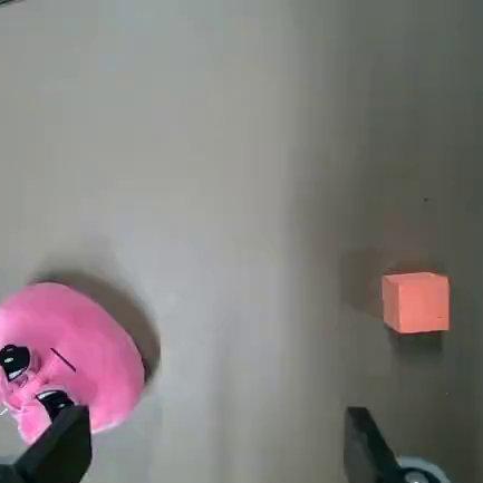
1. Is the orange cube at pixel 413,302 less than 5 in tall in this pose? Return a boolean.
True
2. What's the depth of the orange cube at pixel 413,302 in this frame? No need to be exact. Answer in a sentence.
In camera coordinates, the orange cube at pixel 413,302 has a depth of 20 in.
